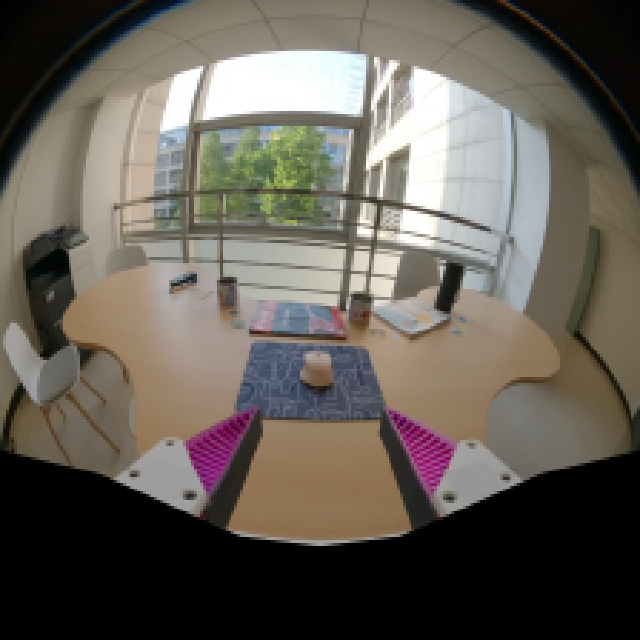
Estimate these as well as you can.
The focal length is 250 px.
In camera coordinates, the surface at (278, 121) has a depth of 1.60 m.
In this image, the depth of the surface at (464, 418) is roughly 0.46 m.
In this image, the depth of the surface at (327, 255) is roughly 2.11 m.
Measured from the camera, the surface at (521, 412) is 0.46 m away.
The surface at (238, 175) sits 1.84 m from the camera.
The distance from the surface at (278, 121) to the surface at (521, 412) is 2.41 m.
